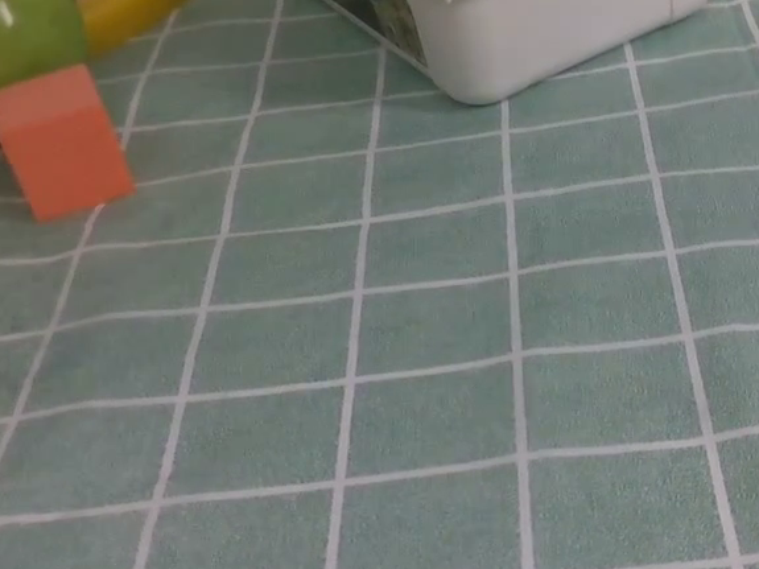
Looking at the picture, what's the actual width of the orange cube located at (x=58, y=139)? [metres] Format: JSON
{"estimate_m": 0.036}
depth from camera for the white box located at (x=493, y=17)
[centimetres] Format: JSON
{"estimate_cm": 41.5}
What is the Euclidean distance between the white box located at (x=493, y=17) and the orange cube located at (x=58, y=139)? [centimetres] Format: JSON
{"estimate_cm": 15.4}
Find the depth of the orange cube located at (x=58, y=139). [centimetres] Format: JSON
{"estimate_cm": 40.9}
